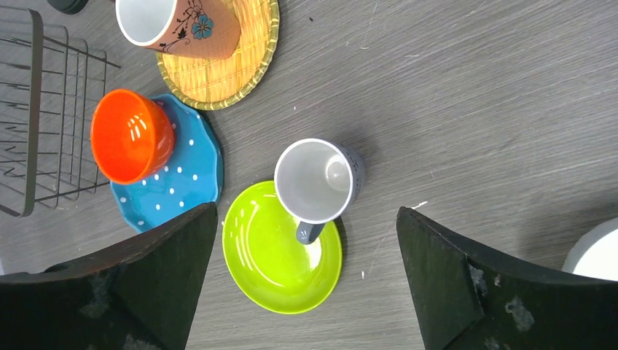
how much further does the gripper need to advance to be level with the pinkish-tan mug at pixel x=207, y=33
About 0.219 metres along the axis.
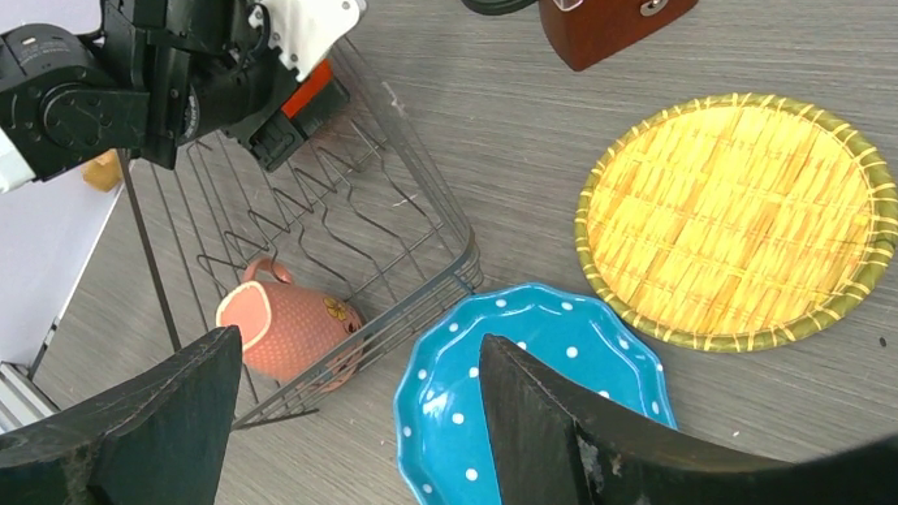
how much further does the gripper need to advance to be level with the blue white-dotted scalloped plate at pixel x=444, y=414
About 0.115 metres along the axis.
